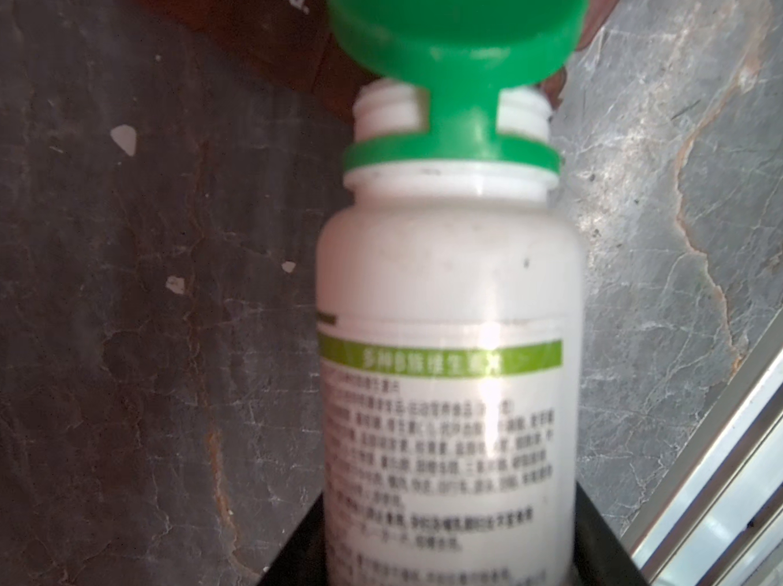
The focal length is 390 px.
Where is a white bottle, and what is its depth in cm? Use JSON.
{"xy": [451, 264], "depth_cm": 5.4}
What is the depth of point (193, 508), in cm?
18.2
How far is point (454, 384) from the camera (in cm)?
5.5
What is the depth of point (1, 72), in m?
0.122
